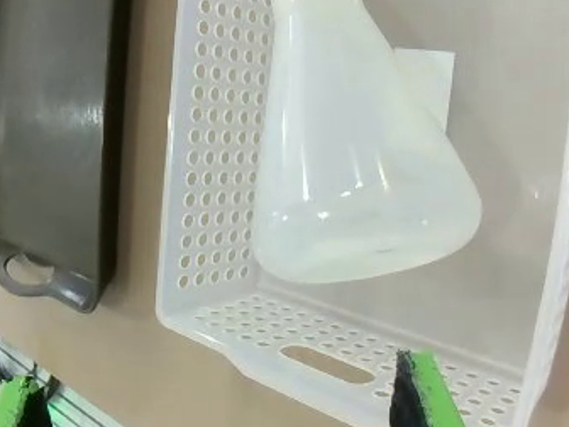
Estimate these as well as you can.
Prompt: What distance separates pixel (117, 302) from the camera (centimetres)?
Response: 49 centimetres.

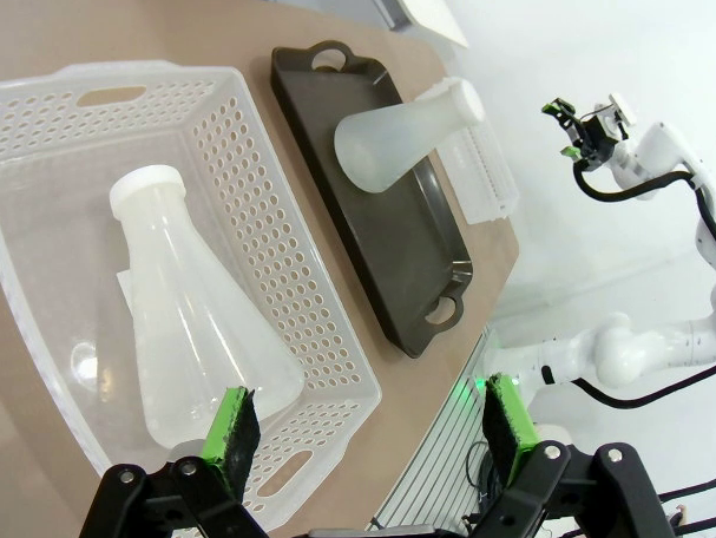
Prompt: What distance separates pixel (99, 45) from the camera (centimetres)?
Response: 27 centimetres.

